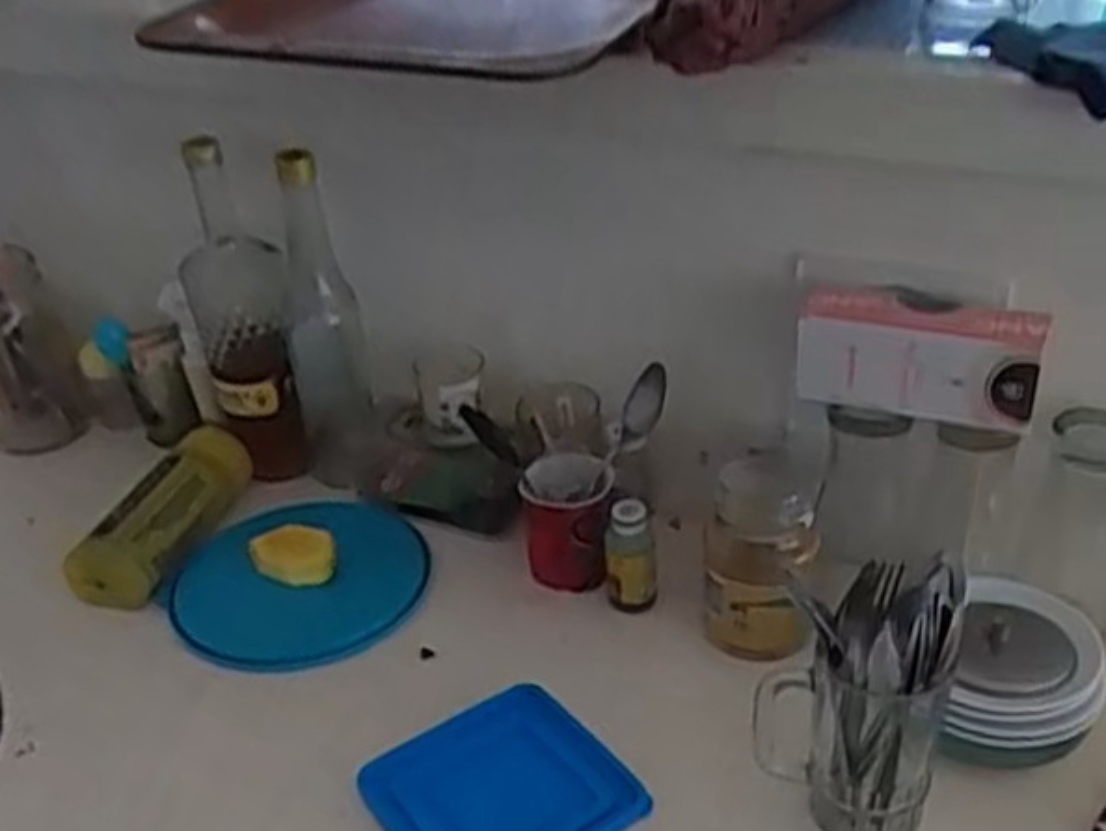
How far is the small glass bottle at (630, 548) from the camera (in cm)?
86.0
